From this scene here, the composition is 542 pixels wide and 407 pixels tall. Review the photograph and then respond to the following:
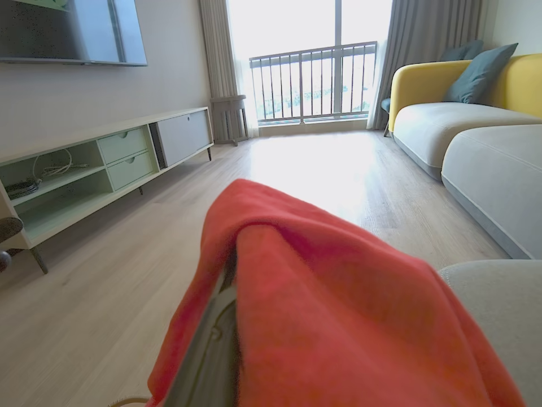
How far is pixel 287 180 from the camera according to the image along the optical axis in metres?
2.02

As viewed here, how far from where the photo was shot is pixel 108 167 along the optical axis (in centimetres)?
148.9

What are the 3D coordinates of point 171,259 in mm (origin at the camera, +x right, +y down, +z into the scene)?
(-433, 247, 1188)

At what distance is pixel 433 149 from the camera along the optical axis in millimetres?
1615

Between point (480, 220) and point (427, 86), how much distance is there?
1.78 metres

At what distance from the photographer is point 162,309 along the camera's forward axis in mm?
905

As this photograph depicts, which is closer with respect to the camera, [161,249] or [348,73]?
[161,249]

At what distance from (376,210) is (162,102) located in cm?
216.5

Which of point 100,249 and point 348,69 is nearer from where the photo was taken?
point 100,249

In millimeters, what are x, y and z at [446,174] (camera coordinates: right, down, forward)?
(875, -142, 1445)

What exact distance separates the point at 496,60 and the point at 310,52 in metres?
2.10

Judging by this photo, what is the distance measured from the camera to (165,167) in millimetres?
1981

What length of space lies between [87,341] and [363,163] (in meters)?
2.04

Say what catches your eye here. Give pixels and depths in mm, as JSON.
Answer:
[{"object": "low cabinet", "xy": [75, 164], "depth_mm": 1457}]

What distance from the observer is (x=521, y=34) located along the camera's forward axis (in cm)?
224.1

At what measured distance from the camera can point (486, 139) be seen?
3.890 ft

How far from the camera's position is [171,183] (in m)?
2.19

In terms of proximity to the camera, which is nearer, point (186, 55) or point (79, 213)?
point (79, 213)
